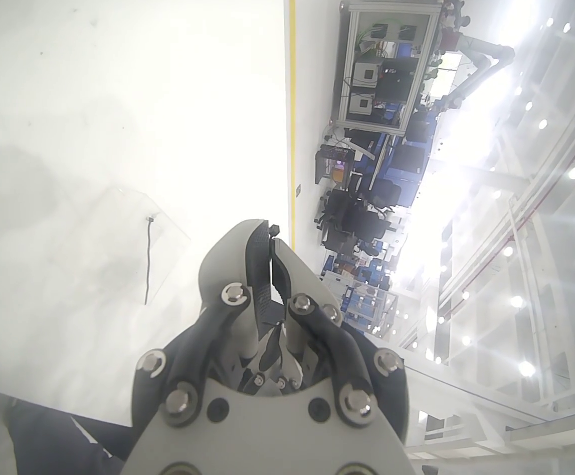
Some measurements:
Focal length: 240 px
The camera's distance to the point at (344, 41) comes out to 2.79 meters.
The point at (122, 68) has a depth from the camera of 0.20 meters.
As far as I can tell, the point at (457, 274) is 7.14 meters from the camera.
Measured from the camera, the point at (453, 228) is 7.42 meters away.
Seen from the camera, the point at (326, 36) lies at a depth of 2.30 meters.
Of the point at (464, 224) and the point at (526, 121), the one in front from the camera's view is the point at (526, 121).
